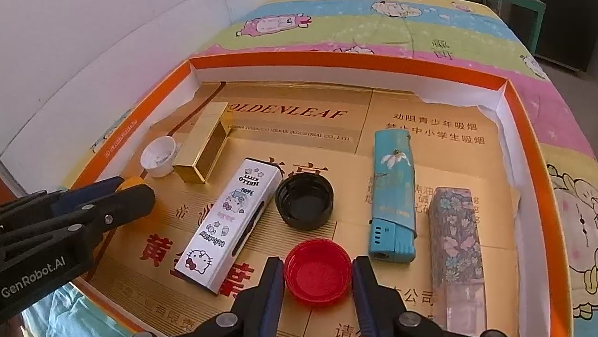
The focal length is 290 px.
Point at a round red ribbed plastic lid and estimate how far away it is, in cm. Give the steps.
Position in the image: (318, 270)
Edges: (318, 240), (318, 306)
Size in pixels = 306 - 240 = 66 px
True size: about 3.0 cm
Distance = focal length * true size / size in pixels = 290 * 3.0 / 66 = 13.2 cm
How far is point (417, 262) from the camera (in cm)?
13.2
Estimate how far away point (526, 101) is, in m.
0.22
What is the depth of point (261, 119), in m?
0.21
